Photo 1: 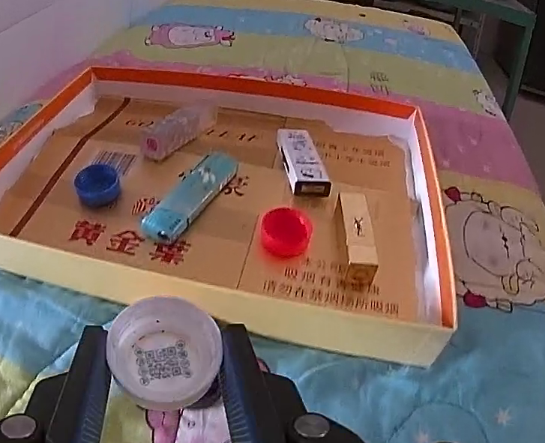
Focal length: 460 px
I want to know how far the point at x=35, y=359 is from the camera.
Looks like 0.201 meters.
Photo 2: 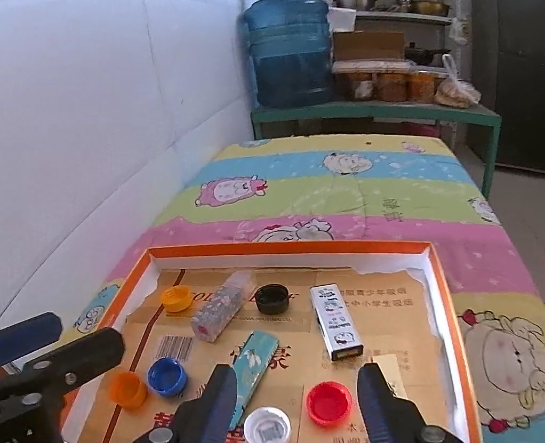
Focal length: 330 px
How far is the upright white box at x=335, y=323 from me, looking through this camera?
About 0.240 meters.
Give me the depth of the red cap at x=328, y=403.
0.193 meters.
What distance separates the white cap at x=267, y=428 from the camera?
Maybe 0.183 meters.
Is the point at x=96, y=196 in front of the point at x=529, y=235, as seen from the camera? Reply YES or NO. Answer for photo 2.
YES.
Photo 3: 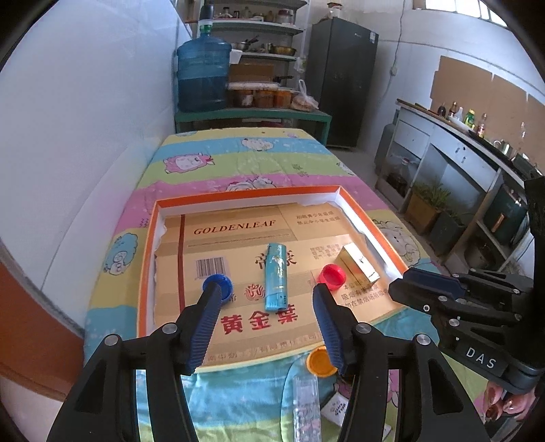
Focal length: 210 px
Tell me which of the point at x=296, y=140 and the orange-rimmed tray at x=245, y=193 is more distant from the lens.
The point at x=296, y=140, by depth.
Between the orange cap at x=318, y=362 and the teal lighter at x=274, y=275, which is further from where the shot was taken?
Looks like the teal lighter.
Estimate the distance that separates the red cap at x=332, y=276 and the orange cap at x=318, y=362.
Roughly 0.104 meters.
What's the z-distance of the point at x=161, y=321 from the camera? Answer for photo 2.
Roughly 0.286 meters from the viewpoint.
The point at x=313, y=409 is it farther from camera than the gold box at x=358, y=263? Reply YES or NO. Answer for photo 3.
NO.
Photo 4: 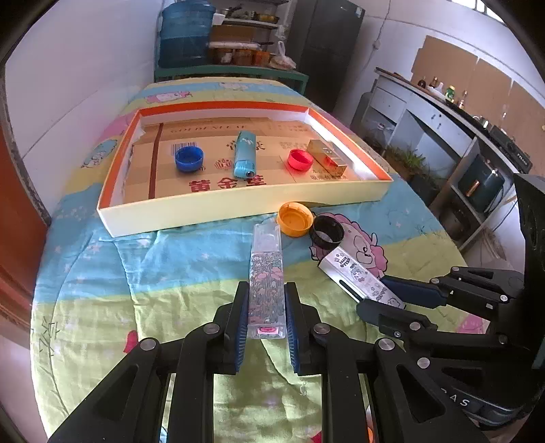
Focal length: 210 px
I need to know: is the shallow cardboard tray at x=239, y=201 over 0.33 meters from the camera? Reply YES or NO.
NO.
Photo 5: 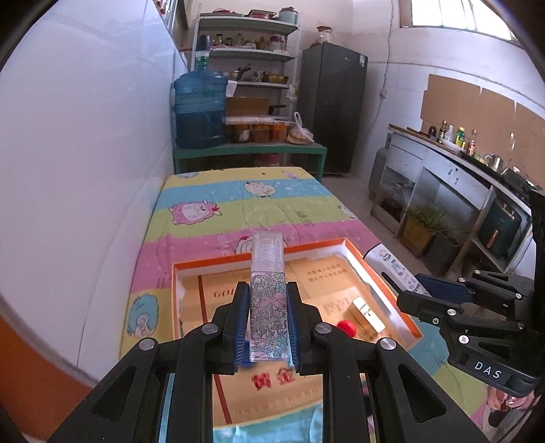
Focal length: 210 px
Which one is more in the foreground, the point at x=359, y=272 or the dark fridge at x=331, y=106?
The point at x=359, y=272, I think.
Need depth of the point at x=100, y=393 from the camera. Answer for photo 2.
I'd estimate 0.227 meters.
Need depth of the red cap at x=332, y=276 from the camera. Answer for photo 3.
About 0.237 meters.
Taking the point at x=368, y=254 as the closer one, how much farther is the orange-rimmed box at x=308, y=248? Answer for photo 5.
Looks like 0.194 meters.
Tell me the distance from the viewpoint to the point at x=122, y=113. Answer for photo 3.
Roughly 0.280 meters from the viewpoint.
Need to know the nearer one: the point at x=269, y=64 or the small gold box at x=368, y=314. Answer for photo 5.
The small gold box at x=368, y=314 is closest.
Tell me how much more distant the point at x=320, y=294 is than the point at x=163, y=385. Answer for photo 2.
Close to 0.052 meters.
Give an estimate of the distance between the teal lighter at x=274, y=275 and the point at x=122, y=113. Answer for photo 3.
Just about 0.401 meters.
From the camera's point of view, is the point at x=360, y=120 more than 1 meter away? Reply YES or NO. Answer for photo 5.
YES.
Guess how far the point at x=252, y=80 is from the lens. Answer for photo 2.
Close to 1.051 meters.
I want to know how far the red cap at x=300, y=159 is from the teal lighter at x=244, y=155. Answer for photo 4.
Best guess: 0.073 meters.
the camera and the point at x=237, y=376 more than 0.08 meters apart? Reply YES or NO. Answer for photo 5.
YES.
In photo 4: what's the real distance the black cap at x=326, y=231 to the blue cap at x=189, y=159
Best guess: 0.157 meters.
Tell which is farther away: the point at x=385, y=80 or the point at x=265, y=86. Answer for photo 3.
the point at x=385, y=80
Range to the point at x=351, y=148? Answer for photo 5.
2.115 meters or so.
